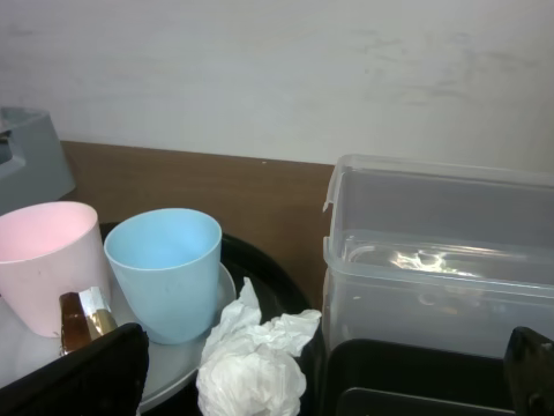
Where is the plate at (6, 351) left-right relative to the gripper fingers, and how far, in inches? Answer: 9.1 inches to the left to line up with the plate at (6, 351).
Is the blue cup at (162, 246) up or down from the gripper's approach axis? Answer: In the gripper's frame, the vertical direction toward the blue cup at (162, 246) is down.
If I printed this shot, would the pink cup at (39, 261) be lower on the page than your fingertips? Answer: No.
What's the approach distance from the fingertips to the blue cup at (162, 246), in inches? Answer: 7.1 inches forward.
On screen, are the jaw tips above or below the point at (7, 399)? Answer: The jaw tips appear above the point at (7, 399) in the shot.
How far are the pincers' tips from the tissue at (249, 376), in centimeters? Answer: Estimated at 15.2 centimeters.
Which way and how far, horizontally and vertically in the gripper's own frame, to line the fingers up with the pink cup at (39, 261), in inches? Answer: The alignment correction needed for the pink cup at (39, 261) in the gripper frame is 7.2 inches to the left and 2.3 inches down.
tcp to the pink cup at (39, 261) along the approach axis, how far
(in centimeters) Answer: 12.9 centimeters ahead.
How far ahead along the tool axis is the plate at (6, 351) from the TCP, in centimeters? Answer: 12.7 centimeters or so.
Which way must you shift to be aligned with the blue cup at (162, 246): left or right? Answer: For the blue cup at (162, 246), it's left.
